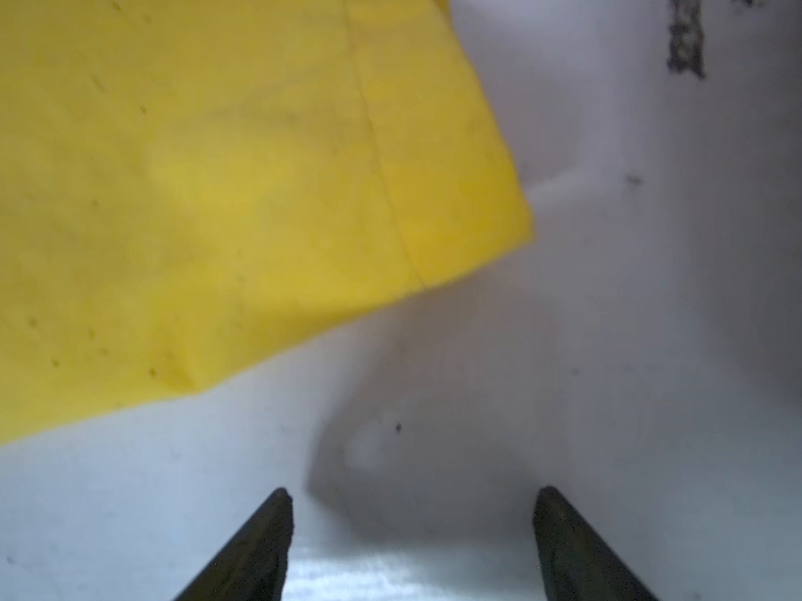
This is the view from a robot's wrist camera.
The yellow cloth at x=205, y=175 — how far ahead of the fingertips along the approach axis in inches? -> Approx. 1.3 in.
To center the yellow cloth on the gripper's axis, what sideways and vertical motion is required in inches? -> Go 2.1 in to the left and 2.9 in up.
